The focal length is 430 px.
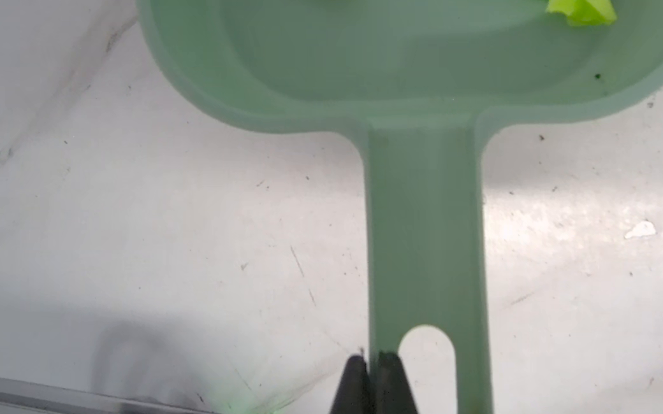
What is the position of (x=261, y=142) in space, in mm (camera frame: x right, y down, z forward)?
(-30, -28, 191)

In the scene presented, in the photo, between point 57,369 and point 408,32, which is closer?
point 408,32

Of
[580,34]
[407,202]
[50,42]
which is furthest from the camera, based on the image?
[50,42]

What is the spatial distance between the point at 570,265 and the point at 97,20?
229 mm

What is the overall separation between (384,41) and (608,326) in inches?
5.08

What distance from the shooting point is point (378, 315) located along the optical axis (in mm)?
94

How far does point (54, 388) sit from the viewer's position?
318 mm

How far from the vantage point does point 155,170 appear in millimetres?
221

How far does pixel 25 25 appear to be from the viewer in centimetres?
22.3

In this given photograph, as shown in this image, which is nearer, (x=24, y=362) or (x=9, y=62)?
(x=9, y=62)

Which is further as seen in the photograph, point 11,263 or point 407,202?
point 11,263

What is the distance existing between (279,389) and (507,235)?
14.5 cm

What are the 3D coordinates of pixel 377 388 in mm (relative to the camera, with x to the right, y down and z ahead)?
(9, 32, 87)

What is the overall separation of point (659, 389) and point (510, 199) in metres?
0.086

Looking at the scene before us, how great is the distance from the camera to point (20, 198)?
0.269 meters

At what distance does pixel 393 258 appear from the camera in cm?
9.3

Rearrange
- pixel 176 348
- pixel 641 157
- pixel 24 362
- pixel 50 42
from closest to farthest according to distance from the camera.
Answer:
pixel 641 157, pixel 50 42, pixel 176 348, pixel 24 362

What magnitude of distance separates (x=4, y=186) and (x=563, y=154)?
29.8 cm

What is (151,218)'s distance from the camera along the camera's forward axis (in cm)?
23.3

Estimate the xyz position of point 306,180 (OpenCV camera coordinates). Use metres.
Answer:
(-0.010, -0.012, 0.189)

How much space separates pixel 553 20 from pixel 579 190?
2.34 inches

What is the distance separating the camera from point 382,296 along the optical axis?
9.4cm

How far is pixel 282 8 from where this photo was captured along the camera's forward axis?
0.135 m
